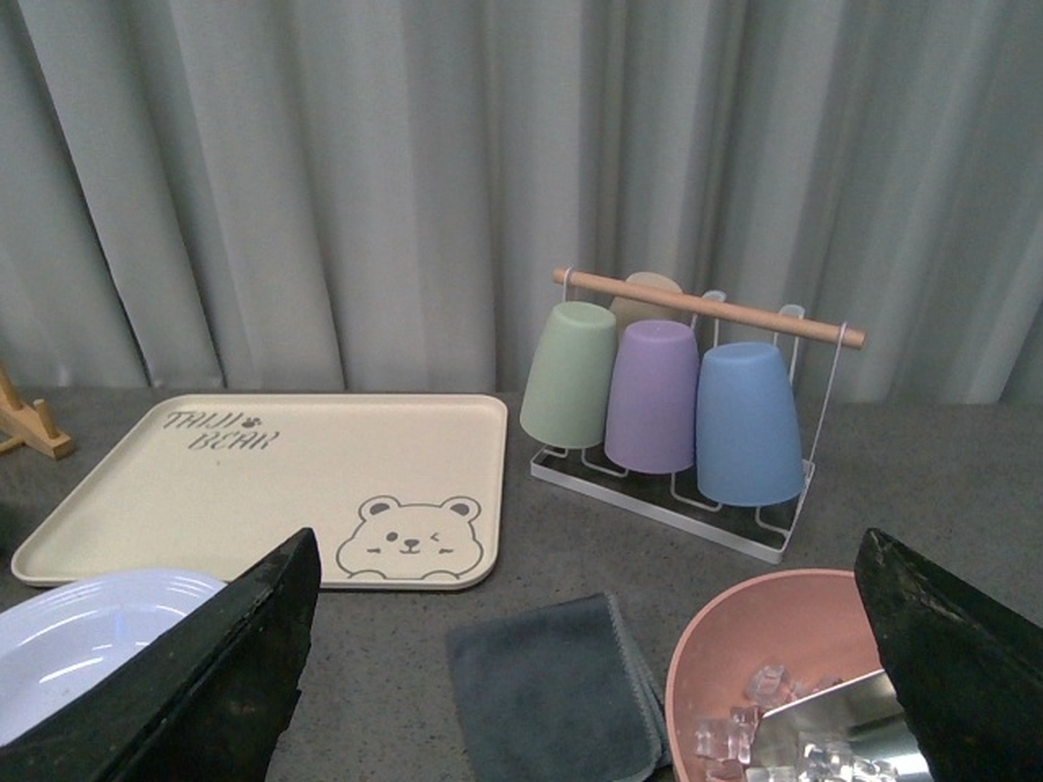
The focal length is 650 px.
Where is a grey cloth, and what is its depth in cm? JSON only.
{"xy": [556, 685], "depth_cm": 40.8}
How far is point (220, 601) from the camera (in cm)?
8.1
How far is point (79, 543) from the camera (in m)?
0.536
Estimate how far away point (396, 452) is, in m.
0.645
